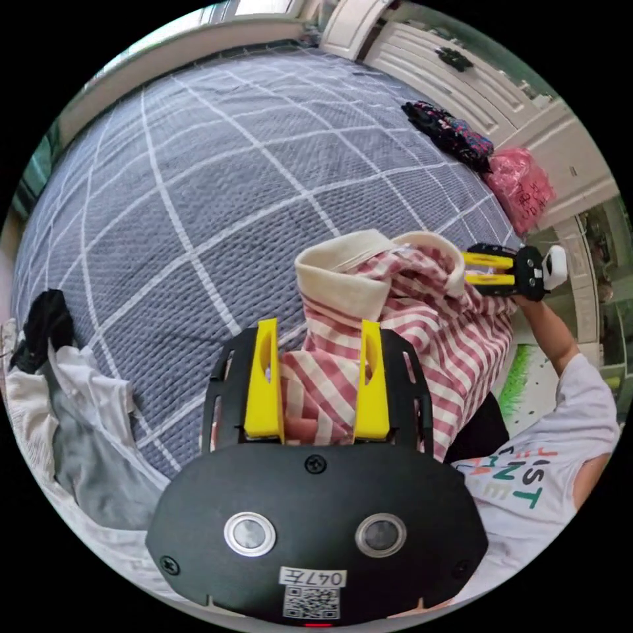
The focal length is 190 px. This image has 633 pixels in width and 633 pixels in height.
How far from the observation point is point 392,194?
288mm

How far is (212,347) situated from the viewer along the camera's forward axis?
18.9 cm

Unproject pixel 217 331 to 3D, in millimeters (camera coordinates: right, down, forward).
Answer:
(-115, 11, 192)

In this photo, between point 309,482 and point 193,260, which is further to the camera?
point 193,260

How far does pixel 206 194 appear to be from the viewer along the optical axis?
204mm

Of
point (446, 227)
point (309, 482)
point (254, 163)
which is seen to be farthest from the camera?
point (446, 227)

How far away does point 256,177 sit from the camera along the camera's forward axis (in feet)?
0.743

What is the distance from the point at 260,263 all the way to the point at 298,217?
0.086m

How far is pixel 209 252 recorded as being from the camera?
201 mm

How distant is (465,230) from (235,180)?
500 mm

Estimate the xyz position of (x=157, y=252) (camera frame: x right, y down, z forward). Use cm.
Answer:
(-21.4, -9.1, 18.0)

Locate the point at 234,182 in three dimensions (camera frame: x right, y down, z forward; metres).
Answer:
(-0.127, -0.210, 0.217)

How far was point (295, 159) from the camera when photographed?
0.247 meters

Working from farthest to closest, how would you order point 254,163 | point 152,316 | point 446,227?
point 446,227
point 254,163
point 152,316

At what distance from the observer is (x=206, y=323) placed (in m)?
0.191

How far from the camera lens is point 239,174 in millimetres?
219

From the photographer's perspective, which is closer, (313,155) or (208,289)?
(208,289)

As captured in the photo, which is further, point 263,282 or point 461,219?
point 461,219

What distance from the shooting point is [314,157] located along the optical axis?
25.7 centimetres

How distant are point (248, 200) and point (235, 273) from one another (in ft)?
0.372

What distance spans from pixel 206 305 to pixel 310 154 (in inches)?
12.35

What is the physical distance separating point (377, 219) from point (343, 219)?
6.3 centimetres

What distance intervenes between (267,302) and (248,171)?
0.730 feet
